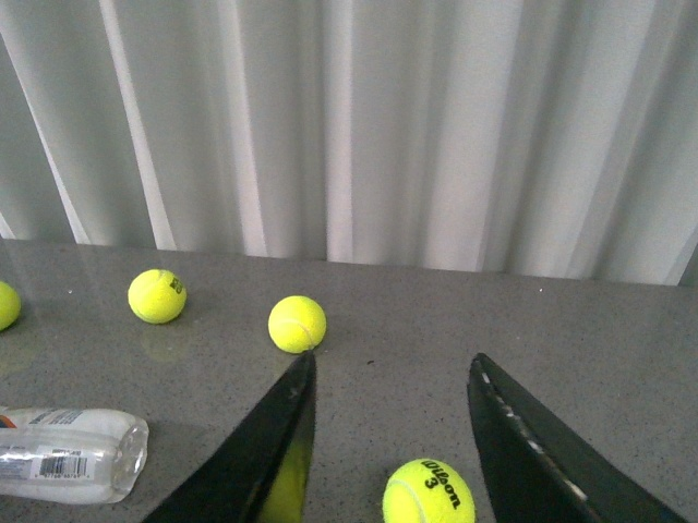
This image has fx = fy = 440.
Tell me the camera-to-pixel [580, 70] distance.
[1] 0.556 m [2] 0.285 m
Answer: [1]
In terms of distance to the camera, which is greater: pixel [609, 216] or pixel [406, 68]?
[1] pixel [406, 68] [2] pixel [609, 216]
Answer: [2]
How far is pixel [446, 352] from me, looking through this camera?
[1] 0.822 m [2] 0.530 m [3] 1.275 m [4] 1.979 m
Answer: [2]
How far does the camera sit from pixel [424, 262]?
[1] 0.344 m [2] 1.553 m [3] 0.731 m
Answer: [3]
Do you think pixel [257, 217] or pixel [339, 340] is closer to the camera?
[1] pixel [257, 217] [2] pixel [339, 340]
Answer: [2]
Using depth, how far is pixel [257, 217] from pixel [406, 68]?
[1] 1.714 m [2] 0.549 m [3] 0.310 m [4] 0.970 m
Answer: [3]
